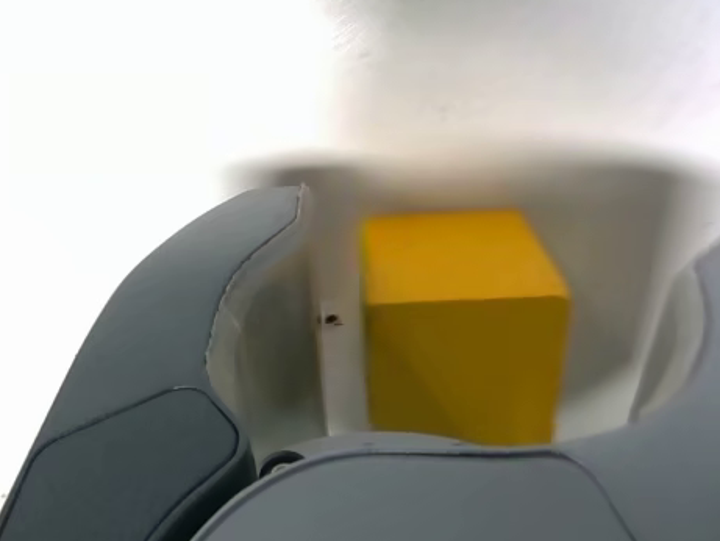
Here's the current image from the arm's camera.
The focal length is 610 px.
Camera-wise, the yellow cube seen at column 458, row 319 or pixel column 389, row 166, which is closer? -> yellow cube seen at column 458, row 319
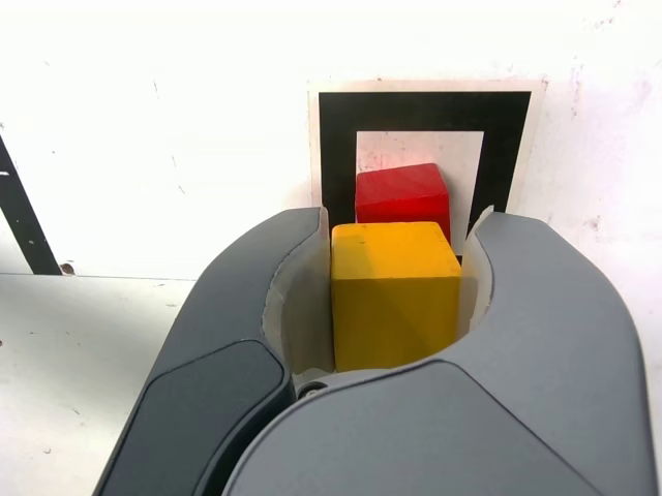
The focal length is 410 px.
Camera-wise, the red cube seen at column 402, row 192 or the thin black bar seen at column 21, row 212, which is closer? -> red cube
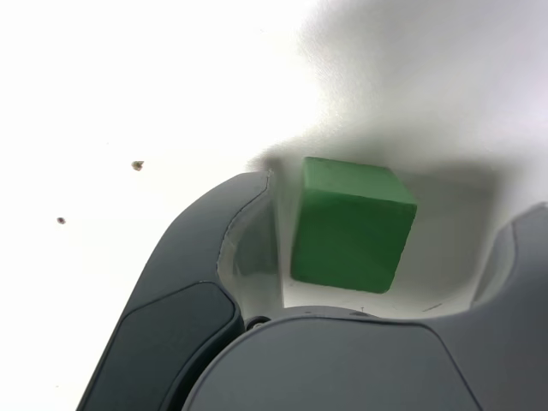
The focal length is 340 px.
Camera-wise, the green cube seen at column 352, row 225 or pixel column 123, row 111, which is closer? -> green cube seen at column 352, row 225
